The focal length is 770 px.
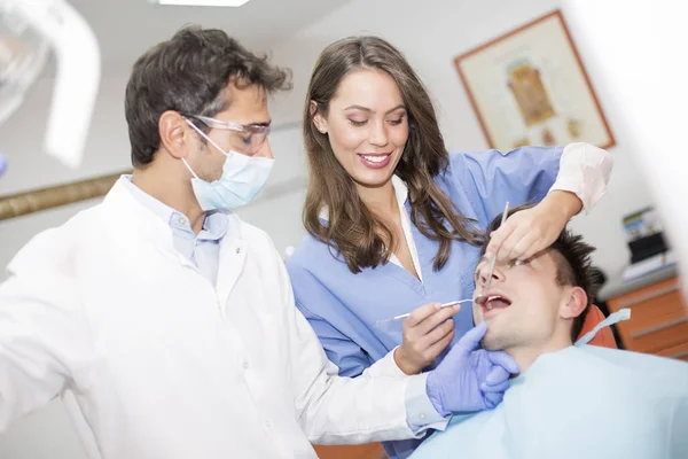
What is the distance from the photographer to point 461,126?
15.1ft

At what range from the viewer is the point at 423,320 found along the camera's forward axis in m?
1.66

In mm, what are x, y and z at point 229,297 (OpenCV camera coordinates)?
(-239, 143, 1604)

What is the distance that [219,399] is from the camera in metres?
1.49

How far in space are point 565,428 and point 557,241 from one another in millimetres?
552

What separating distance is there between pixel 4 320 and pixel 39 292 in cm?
8

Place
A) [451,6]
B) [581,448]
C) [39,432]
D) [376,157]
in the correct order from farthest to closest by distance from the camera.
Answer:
[451,6]
[39,432]
[376,157]
[581,448]

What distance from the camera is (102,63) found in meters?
4.20

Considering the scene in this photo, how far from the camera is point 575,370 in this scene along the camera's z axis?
5.31 ft

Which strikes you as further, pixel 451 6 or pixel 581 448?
pixel 451 6

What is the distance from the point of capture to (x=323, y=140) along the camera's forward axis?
200 centimetres

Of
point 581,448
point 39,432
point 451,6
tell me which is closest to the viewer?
point 581,448

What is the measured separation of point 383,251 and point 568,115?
2715mm

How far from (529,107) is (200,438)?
3361 mm

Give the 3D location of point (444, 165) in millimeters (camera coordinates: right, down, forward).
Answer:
(263, -167, 2008)

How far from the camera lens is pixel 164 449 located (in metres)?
1.45

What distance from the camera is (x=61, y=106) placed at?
87 cm

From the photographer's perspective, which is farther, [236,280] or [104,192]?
[104,192]

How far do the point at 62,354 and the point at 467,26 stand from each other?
3654 millimetres

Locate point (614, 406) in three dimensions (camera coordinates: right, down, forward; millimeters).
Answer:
(528, 347, 1501)

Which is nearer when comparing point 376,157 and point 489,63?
point 376,157

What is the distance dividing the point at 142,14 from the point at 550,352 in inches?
109

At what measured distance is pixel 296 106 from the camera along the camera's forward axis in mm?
5258
